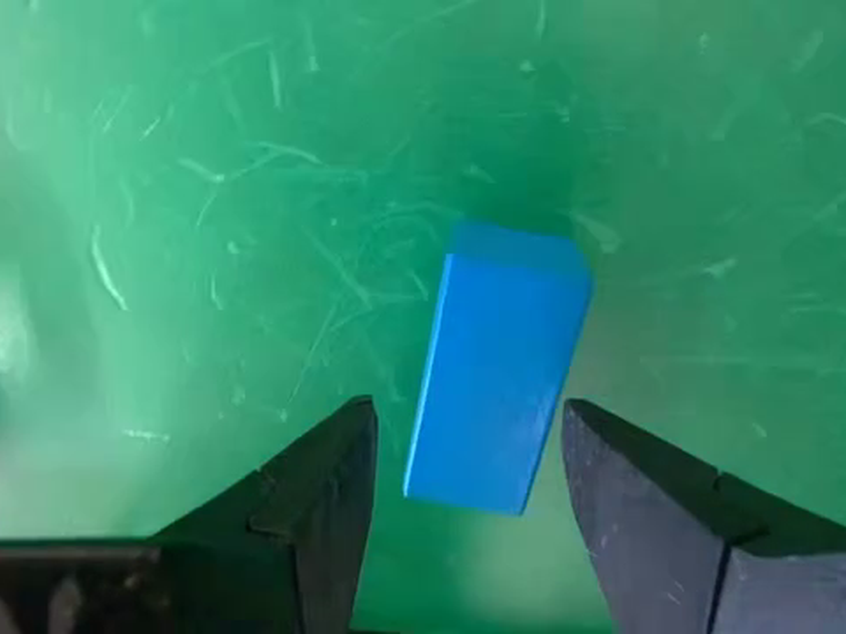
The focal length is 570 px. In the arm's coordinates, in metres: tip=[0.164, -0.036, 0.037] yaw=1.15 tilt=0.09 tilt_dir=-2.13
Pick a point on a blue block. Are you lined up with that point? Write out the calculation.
Blue block: at (513, 293)
Going straight down, the gripper lands at: (472, 401)
Gap right in the picture ≈ 0.007 m
Gap up in the picture ≈ 0.024 m
Picture right, in the arm's axes = (cos(yaw), sin(yaw)) = (cos(1.15), sin(1.15)) = (0.408, 0.913)
Picture up, in the arm's axes = (-sin(yaw), cos(yaw)) = (-0.913, 0.408)
Move = gap right × picture right + gap up × picture up = 0.007 × (0.408, 0.913) + 0.024 × (-0.913, 0.408) = (-0.019, 0.016) m
New position = tip + move = (0.164, -0.036) + (-0.019, 0.016) = (0.145, -0.020) m
Length of the move = √((-0.019)² + 0.016²) = 0.025 m
Lined up (within 0.02 m)? 0.025 ≥ 0.02, so no
